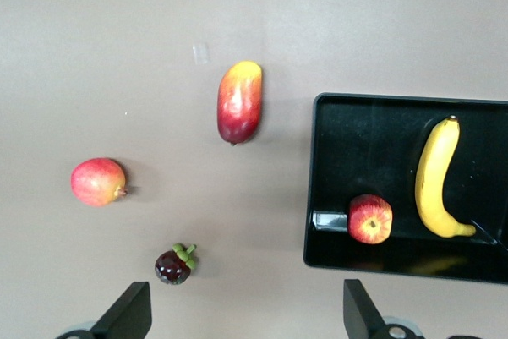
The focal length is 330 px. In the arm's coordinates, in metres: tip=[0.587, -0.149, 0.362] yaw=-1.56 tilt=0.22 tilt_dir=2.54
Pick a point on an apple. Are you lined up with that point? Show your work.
Apple: at (371, 213)
Spot straight below the gripper: (293, 141)
Offset right in the image ≈ 0.117 m
Offset up in the image ≈ -0.094 m
Image right, in the arm's axes = (cos(yaw), sin(yaw)) = (cos(-1.56), sin(-1.56)) = (0.011, -1.000)
Image up, in the arm's axes = (-sin(yaw), cos(yaw)) = (1.000, 0.011)
Move = offset right · image right + offset up · image up = 0.117 · (0.011, -1.000) + (-0.094) · (1.000, 0.011) = (-0.093, -0.118) m
New position = tip + move = (0.587, -0.149) + (-0.093, -0.118) = (0.494, -0.267) m
Distance to move = √((-0.093)² + (-0.118)²) = 0.150 m
Lined up (within 0.02 m)? 0.150 ≥ 0.02, so no
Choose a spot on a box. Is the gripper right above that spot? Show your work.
Box: at (369, 139)
Spot straight below the gripper: (293, 141)
Offset right in the image ≈ 0.118 m
Offset up in the image ≈ 0.004 m
Image right, in the arm's axes = (cos(yaw), sin(yaw)) = (cos(-1.56), sin(-1.56)) = (0.011, -1.000)
Image up, in the arm's axes = (-sin(yaw), cos(yaw)) = (1.000, 0.011)
Move = offset right · image right + offset up · image up = 0.118 · (0.011, -1.000) + 0.004 · (1.000, 0.011) = (0.005, -0.118) m
New position = tip + move = (0.587, -0.149) + (0.005, -0.118) = (0.592, -0.267) m
Distance to move = √(0.005² + (-0.118)²) = 0.118 m
Lined up (within 0.02 m)? 0.118 ≥ 0.02, so no
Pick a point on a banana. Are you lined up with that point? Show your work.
Banana: at (442, 141)
Spot straight below the gripper: (293, 141)
Offset right in the image ≈ 0.213 m
Offset up in the image ≈ 0.007 m
Image right, in the arm's axes = (cos(yaw), sin(yaw)) = (cos(-1.56), sin(-1.56)) = (0.011, -1.000)
Image up, in the arm's axes = (-sin(yaw), cos(yaw)) = (1.000, 0.011)
Move = offset right · image right + offset up · image up = 0.213 · (0.011, -1.000) + 0.007 · (1.000, 0.011) = (0.009, -0.213) m
New position = tip + move = (0.587, -0.149) + (0.009, -0.213) = (0.596, -0.362) m
Distance to move = √(0.009² + (-0.213)²) = 0.213 m
Lined up (within 0.02 m)? 0.213 ≥ 0.02, so no
